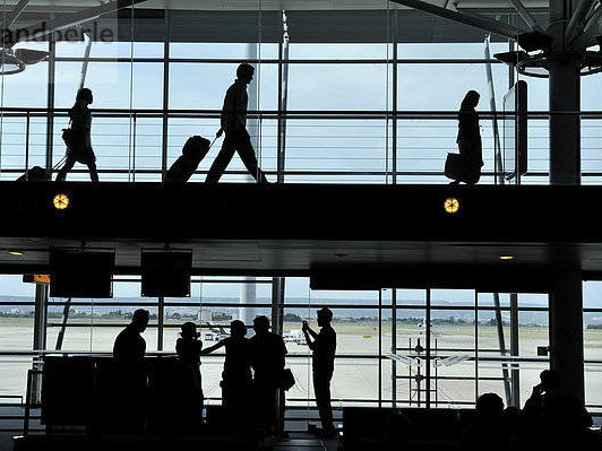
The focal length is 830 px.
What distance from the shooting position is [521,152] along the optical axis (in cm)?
1187

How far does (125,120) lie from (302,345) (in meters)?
6.55

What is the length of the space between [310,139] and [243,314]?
4.50 meters

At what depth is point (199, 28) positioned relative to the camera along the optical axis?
67.9 ft

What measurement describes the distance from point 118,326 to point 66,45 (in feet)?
23.4

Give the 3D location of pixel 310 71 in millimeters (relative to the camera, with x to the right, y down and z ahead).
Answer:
(236, -3787, 20398)

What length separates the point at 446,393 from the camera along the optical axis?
58.9ft

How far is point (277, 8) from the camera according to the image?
67.8ft

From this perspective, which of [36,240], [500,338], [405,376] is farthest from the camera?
[500,338]

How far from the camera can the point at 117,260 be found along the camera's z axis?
586 inches

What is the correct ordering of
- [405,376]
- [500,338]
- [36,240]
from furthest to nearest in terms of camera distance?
[500,338], [405,376], [36,240]

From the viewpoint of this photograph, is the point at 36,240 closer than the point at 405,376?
Yes

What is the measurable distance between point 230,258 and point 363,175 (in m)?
6.83

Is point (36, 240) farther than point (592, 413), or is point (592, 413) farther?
point (592, 413)

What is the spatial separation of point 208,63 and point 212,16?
4.55 ft

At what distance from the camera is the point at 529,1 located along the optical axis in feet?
65.8

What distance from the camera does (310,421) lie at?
52.3ft

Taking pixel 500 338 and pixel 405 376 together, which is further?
pixel 500 338

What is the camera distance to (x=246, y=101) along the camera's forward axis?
11691mm

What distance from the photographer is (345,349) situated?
59.3 ft

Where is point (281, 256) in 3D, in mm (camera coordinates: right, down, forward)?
(-309, 476, 12895)

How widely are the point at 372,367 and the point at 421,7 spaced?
890 centimetres

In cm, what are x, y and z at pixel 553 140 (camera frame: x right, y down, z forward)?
(390, -131, 1285)
